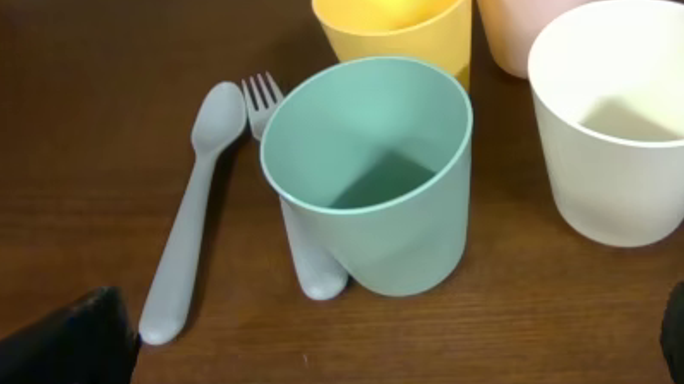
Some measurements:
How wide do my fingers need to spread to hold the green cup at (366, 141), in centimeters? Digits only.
7.3
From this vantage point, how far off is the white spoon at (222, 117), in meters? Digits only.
0.332
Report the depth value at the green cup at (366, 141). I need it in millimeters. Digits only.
251
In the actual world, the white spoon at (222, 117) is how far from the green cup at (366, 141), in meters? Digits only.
0.123
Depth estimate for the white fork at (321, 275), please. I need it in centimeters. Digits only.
25.2
